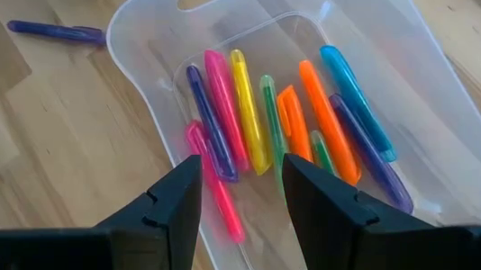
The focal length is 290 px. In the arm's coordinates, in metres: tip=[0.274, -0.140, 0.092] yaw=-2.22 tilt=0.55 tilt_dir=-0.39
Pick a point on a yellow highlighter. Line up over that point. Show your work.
Yellow highlighter: pixel (259, 157)
Where the gripper would land: (254, 165)
Error right in the picture ≈ 0.004 m
Error up in the picture ≈ 0.005 m
Picture right, in the arm's axes = (cos(yaw), sin(yaw)) = (cos(-2.22), sin(-2.22)) = (-0.605, -0.797)
Picture up, in the arm's axes = (-sin(yaw), cos(yaw)) = (0.797, -0.605)
Move = error right · picture right + error up · picture up = 0.004 · (-0.605, -0.797) + 0.005 · (0.797, -0.605) = (0.002, -0.006) m
Goal = tip + move = (0.274, -0.140) + (0.002, -0.006) = (0.276, -0.146) m
Distance to move = √(0.002² + (-0.006)²) = 0.006 m
Lined up before moving (within 0.02 m)? 0.006 < 0.02, so yes
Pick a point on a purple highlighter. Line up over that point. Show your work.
Purple highlighter: pixel (227, 173)
Where the gripper would land: (254, 165)
Error right in the picture ≈ -0.019 m
Error up in the picture ≈ -0.005 m
Picture right, in the arm's axes = (cos(yaw), sin(yaw)) = (cos(-2.22), sin(-2.22)) = (-0.605, -0.797)
Picture up, in the arm's axes = (-sin(yaw), cos(yaw)) = (0.797, -0.605)
Move = error right · picture right + error up · picture up = -0.019 · (-0.605, -0.797) + (-0.005) · (0.797, -0.605) = (0.008, 0.018) m
Goal = tip + move = (0.274, -0.140) + (0.008, 0.018) = (0.282, -0.122) m
Distance to move = √(0.008² + 0.018²) = 0.01970 m
Lined up before moving (within 0.02 m)? 0.01970 < 0.02, so yes
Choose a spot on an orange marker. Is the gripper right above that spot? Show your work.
Orange marker: pixel (349, 172)
Where the gripper would land: (254, 165)
Error right in the picture ≈ 0.060 m
Error up in the picture ≈ -0.005 m
Picture right, in the arm's axes = (cos(yaw), sin(yaw)) = (cos(-2.22), sin(-2.22)) = (-0.605, -0.797)
Picture up, in the arm's axes = (-sin(yaw), cos(yaw)) = (0.797, -0.605)
Move = error right · picture right + error up · picture up = 0.060 · (-0.605, -0.797) + (-0.005) · (0.797, -0.605) = (-0.040, -0.045) m
Goal = tip + move = (0.274, -0.140) + (-0.040, -0.045) = (0.234, -0.185) m
Distance to move = √((-0.040)² + (-0.045)²) = 0.060 m
Lined up (within 0.02 m)? 0.060 ≥ 0.02, so no
